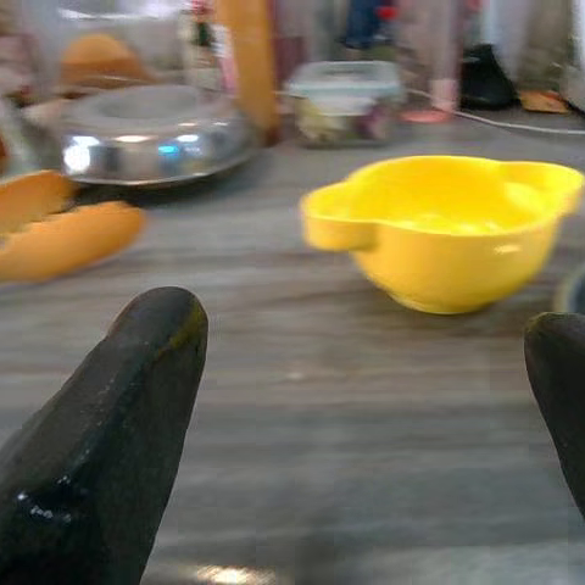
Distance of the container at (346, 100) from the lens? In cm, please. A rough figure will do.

The container at (346, 100) sits about 47 cm away.

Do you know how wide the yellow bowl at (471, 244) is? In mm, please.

I'd say 117 mm.

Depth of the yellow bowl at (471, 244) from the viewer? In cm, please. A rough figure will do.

Depth: 21 cm.

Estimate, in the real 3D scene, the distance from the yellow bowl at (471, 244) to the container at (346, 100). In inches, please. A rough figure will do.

Close to 12 in.

